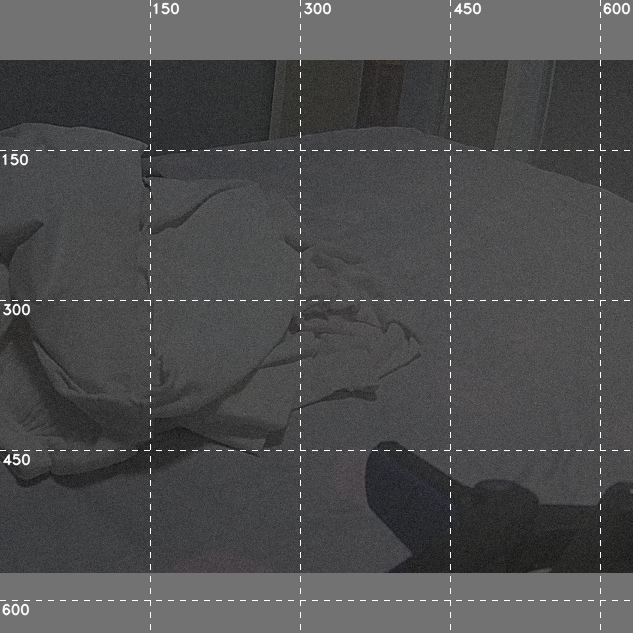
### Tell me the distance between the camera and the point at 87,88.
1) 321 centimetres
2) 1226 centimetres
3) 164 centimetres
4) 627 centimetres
3

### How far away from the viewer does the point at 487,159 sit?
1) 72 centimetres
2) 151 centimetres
2

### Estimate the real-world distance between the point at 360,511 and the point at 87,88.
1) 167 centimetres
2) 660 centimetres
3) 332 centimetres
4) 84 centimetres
1

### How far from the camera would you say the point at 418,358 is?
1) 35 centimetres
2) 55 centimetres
2

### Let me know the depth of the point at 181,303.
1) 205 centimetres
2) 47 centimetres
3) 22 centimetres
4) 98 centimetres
2

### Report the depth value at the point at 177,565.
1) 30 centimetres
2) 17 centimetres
1

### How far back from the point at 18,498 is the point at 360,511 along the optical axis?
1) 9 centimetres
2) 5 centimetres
2

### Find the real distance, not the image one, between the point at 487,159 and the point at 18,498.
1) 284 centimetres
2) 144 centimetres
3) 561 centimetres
2

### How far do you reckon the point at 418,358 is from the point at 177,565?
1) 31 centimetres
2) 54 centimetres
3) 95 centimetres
1

